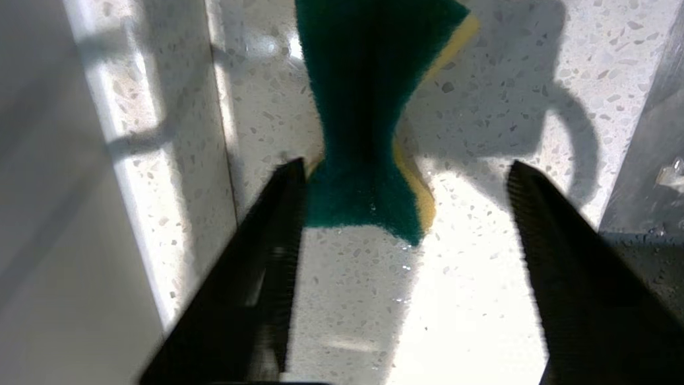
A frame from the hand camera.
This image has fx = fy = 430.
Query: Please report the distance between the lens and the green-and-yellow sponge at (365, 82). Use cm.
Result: I'd estimate 12.6 centimeters.
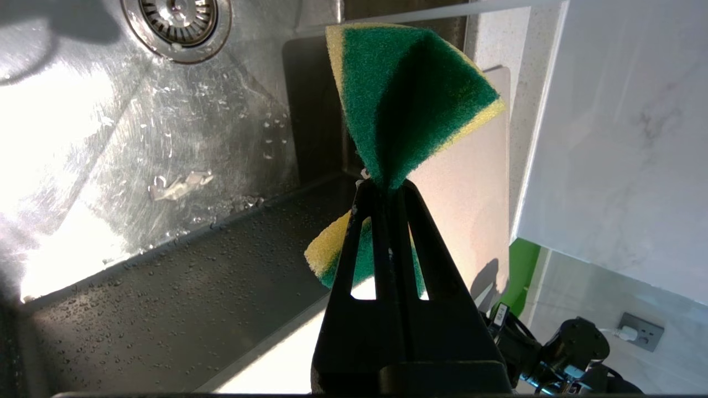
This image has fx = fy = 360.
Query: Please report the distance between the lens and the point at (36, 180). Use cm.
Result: I'd estimate 33.4 centimeters.
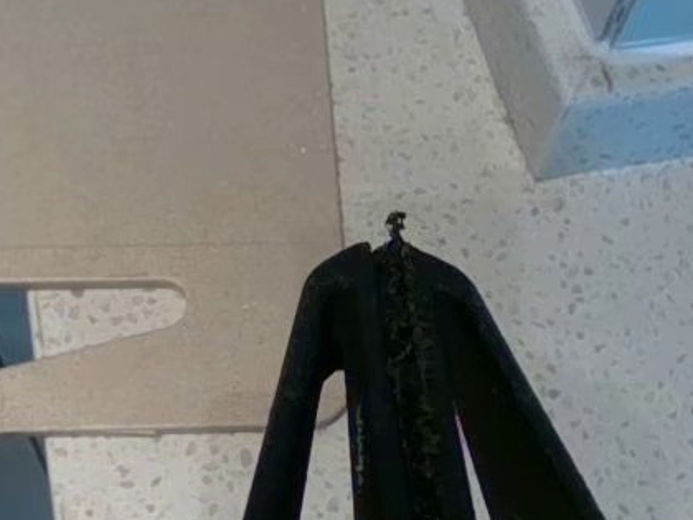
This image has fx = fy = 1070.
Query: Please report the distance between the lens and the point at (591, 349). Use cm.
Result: I'd estimate 32.9 centimeters.
